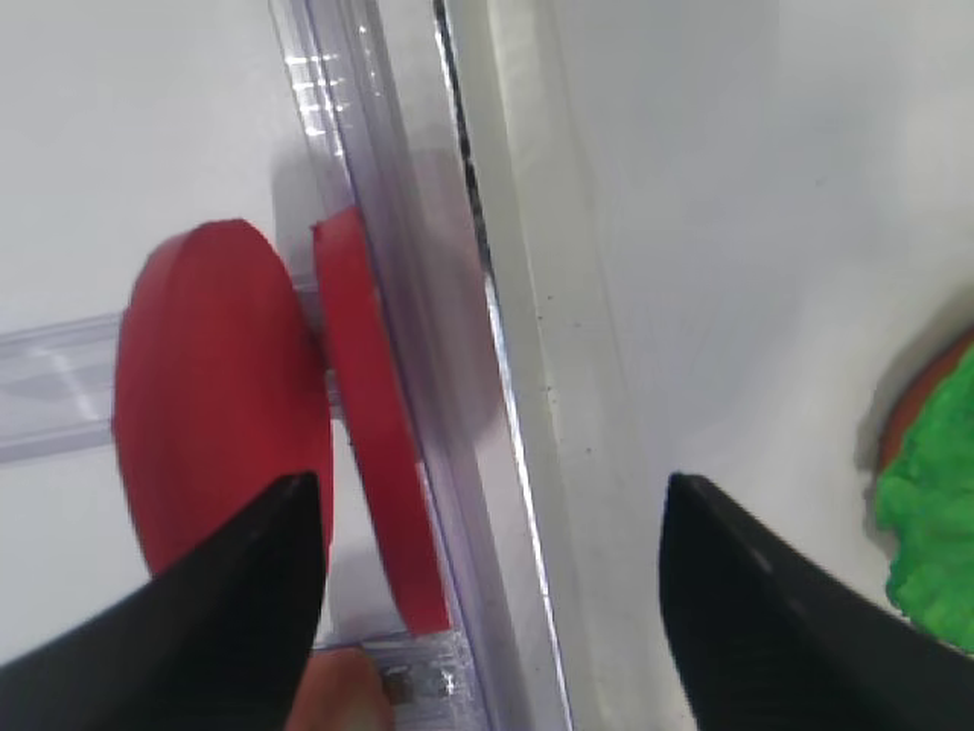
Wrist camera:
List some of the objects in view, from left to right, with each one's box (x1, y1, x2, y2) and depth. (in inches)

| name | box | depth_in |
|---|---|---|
| clear plastic container | [0, 0, 568, 731] | 9.1 |
| red plastic object | [113, 221, 333, 573] | 4.9 |
| brown round object | [285, 649, 394, 731] | 7.4 |
| red plastic object | [315, 207, 449, 635] | 4.5 |
| green lettuce | [875, 350, 974, 652] | 7.2 |
| brown round object | [880, 329, 974, 472] | 7.4 |

